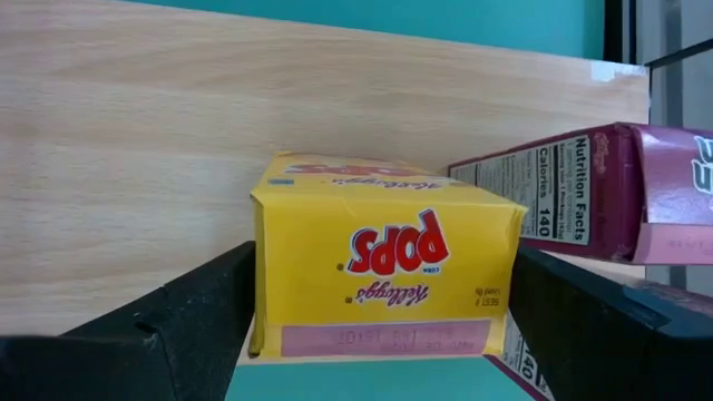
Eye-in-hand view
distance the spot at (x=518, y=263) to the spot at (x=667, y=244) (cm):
5
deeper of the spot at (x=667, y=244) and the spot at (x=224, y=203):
spot at (x=224, y=203)
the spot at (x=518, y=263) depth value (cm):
9
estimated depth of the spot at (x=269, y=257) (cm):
8
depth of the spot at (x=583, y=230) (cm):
12
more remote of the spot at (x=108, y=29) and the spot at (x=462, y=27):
spot at (x=462, y=27)
